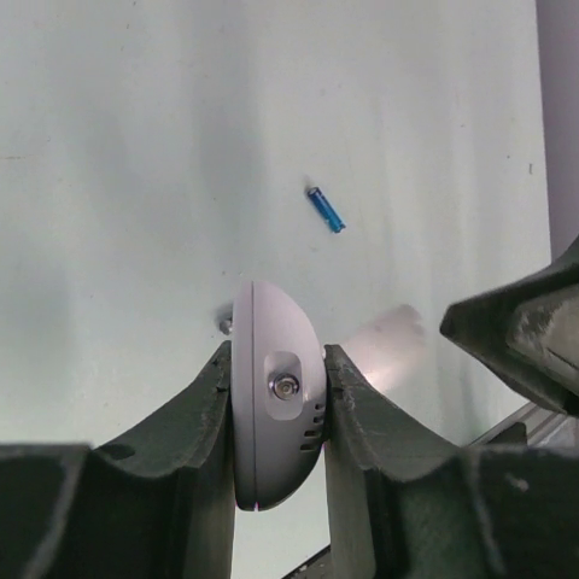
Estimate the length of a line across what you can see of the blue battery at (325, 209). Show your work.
Actual span: about 4.4 cm
Opposite edges: (309, 188), (341, 231)
Span in the image = sqrt((341 - 309)^2 + (231 - 188)^2) = 54 px
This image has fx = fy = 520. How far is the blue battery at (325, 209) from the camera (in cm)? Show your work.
Depth = focal length * actual span / span in the image = 520 * 4.4 / 54 = 42.4 cm
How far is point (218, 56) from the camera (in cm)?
35.0
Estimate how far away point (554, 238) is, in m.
0.797
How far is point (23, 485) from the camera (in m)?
0.033
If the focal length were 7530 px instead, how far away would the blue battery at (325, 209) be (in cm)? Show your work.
Depth = focal length * actual span / span in the image = 7530 * 4.4 / 54 = 613.6 cm
